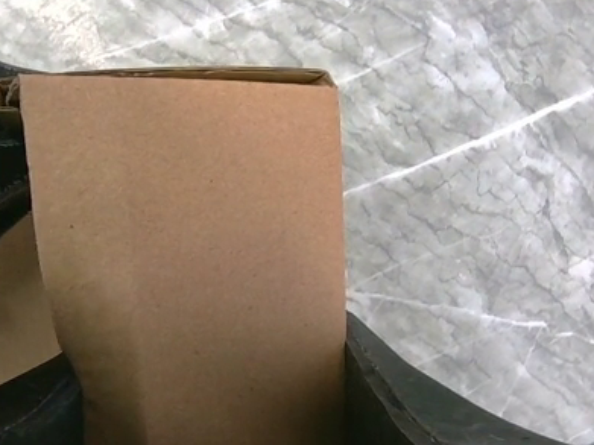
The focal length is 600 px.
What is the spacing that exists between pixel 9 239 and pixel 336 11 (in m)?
0.138

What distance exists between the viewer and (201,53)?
0.679 feet

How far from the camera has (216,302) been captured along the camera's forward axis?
104 millimetres

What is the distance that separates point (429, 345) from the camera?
0.794ft

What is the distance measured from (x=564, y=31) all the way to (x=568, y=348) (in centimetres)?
13.2

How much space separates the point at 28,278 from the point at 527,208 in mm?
194

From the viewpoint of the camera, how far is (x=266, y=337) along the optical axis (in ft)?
0.358

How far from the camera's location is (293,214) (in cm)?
11.1

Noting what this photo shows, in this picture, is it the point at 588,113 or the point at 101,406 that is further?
the point at 588,113

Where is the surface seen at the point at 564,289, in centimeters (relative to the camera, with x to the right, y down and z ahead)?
(11.3, 2.9, 26.0)

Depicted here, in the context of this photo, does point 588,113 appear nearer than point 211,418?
No

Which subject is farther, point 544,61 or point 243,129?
point 544,61

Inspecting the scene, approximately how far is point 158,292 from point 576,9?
0.226m

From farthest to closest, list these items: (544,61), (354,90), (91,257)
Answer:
(544,61) → (354,90) → (91,257)

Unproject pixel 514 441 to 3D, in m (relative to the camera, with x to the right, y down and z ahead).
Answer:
(0.026, 0.026, 0.072)

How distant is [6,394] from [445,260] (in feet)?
0.611

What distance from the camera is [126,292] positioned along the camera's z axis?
0.319ft

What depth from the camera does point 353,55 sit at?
224mm

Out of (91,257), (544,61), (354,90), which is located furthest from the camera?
(544,61)

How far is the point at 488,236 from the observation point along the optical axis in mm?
247

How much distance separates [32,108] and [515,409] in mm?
235

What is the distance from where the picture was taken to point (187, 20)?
0.205 metres

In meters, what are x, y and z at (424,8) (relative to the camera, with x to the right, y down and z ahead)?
(0.047, -0.080, 0.231)
